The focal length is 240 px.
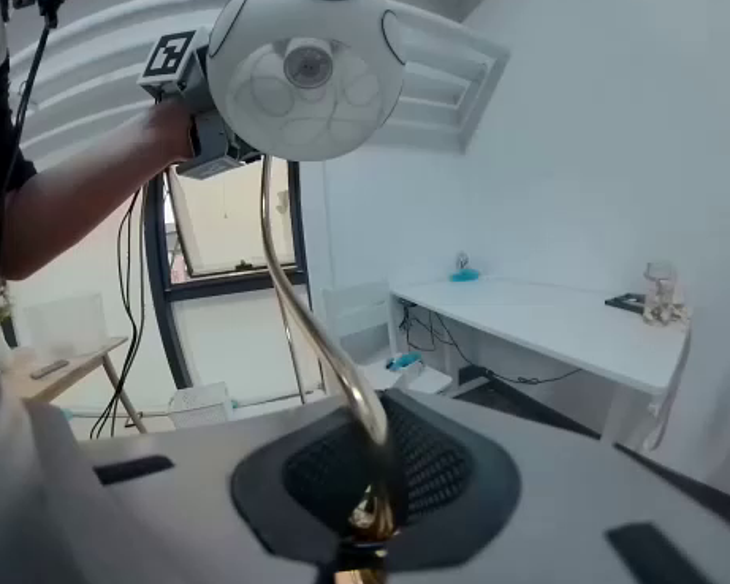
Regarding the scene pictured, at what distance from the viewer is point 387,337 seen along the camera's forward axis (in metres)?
1.31

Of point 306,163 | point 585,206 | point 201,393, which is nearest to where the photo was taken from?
point 585,206

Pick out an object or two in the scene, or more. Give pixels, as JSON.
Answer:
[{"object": "globe", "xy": [307, 64]}, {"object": "curved brass stem", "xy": [338, 364]}]

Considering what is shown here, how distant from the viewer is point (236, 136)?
217 mm

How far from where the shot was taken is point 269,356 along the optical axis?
1.46 meters

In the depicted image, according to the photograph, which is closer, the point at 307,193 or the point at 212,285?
the point at 307,193

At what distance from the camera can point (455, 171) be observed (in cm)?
131.6

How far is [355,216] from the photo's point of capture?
1.20 m

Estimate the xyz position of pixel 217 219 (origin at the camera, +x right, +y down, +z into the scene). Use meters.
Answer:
(-0.995, -0.475, 1.434)

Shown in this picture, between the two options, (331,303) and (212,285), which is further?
(212,285)

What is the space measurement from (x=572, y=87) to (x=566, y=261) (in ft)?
2.49

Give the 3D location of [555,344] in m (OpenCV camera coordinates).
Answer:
(0.417, 0.122, 0.434)

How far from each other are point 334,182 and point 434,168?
61.2 cm

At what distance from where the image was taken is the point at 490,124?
104.5 centimetres

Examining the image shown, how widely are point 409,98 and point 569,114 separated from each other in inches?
35.34

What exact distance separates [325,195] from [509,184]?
95.8 centimetres

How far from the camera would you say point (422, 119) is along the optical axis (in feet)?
3.95

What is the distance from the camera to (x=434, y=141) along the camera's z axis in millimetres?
1250
